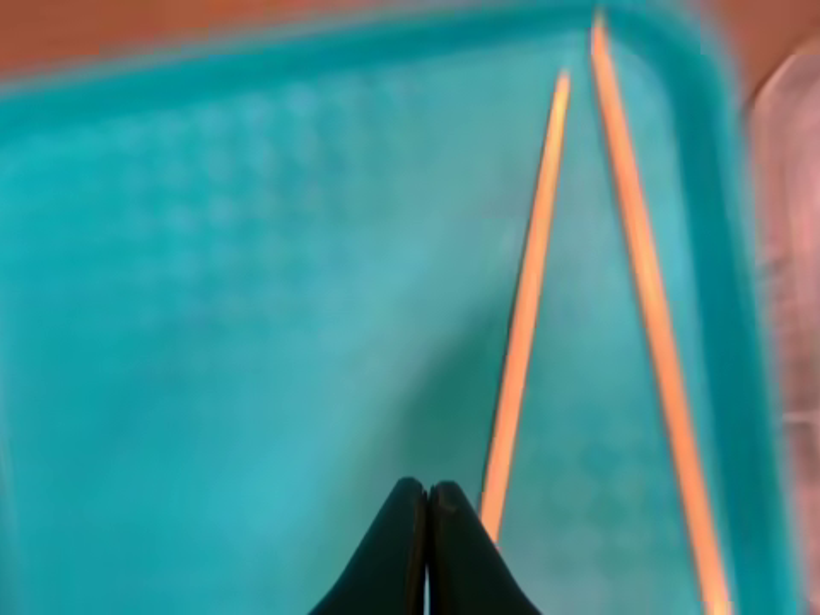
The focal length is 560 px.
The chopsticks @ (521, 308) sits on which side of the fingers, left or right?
right

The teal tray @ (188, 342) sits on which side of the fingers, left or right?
left

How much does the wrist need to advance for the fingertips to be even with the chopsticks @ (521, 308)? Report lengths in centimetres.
10.0 centimetres

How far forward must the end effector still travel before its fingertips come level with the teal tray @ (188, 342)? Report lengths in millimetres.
109 millimetres

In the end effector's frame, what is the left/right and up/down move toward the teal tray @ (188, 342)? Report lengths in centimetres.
8.9 centimetres left, then 3.0 centimetres down

